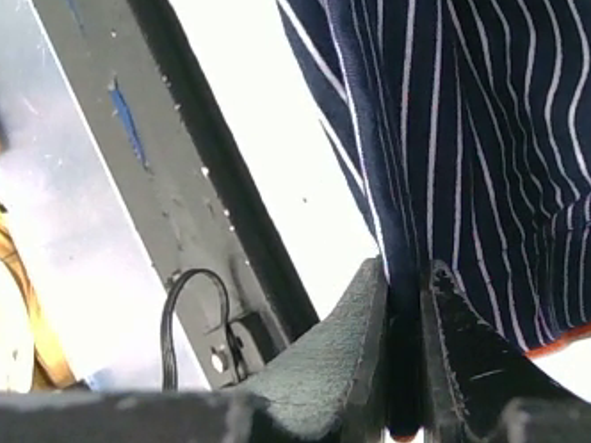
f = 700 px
How far is point (310, 48) located from point (296, 283)? Answer in cm. Roughly is fine. Answer in JSON.
Answer: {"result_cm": 19}
What's the straight distance from point (518, 141) over to point (226, 152)? Answer in cm. Roughly is fine. Answer in JSON.
Answer: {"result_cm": 18}
How much farther from the viewer is point (29, 178) than point (296, 283)? Answer in cm. Roughly is fine. Answer in JSON.
Answer: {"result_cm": 32}
the depth at point (310, 48)? Answer in cm. Roughly is fine. Answer in JSON.
Answer: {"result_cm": 14}
How do point (522, 52) and point (226, 152) compare, which is closer to the camera? Answer in JSON.
Answer: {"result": "point (522, 52)"}
Estimate the true distance between point (522, 52) and point (493, 232). Answer in cm. Roughly is fine. Answer in JSON.
Answer: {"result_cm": 4}
How far back from the lens is point (493, 232)? Answer in cm. Roughly is fine. Answer in JSON.
Answer: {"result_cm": 16}
How far from the camera would you say point (518, 141) is? Answer in cm. Roughly is fine. Answer in JSON.
Answer: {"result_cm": 16}
